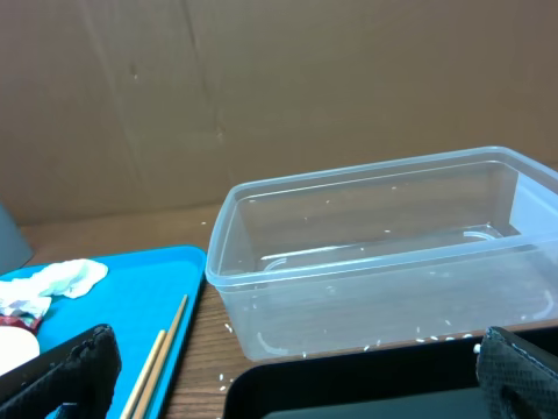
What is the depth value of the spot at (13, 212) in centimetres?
71.3 cm
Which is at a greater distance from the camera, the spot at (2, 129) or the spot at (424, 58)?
the spot at (2, 129)
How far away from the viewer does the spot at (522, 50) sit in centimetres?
50.7 cm
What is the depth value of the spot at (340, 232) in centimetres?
45.4 cm
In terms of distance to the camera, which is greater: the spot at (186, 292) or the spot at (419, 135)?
the spot at (419, 135)
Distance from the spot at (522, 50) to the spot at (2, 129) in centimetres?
80.8 cm
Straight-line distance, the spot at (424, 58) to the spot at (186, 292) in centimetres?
44.9 cm
